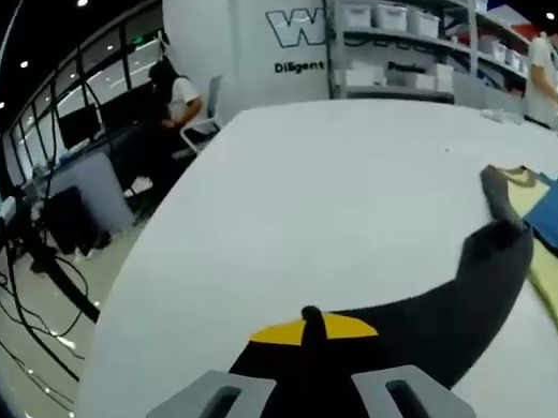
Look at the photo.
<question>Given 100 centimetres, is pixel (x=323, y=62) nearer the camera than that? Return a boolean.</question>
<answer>False</answer>
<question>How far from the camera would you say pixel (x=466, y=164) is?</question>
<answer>27.8 centimetres.</answer>
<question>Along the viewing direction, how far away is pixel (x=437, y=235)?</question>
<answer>17.7 centimetres.</answer>
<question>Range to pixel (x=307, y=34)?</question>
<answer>188.7 centimetres.</answer>
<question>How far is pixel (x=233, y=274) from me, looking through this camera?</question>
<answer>18.3 centimetres.</answer>
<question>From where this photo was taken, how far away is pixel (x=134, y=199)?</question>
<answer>162.7 centimetres.</answer>
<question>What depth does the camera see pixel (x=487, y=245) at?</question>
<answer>13.5 centimetres.</answer>
